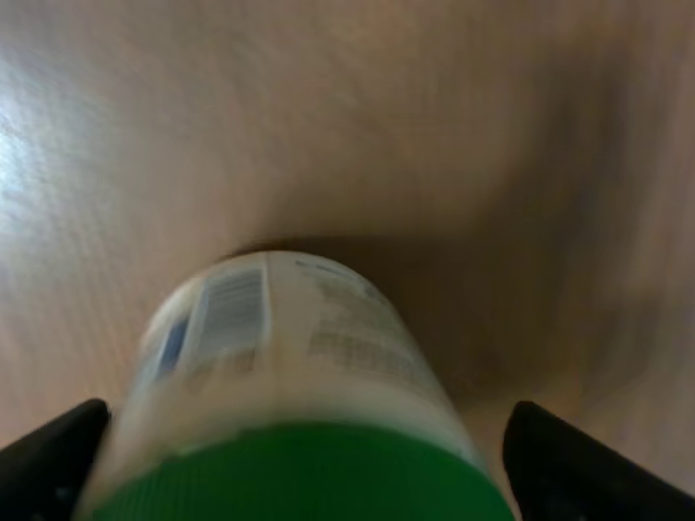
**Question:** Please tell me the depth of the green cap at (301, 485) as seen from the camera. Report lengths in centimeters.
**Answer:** 5.6 cm

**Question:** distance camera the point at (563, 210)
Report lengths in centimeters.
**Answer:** 12.9 cm

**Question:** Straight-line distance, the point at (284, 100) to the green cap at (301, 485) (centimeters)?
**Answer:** 8.0 cm

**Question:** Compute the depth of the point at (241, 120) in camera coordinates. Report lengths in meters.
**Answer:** 0.104 m

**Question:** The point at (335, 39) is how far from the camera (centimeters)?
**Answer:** 10.2 cm

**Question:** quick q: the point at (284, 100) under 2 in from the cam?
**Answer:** nope

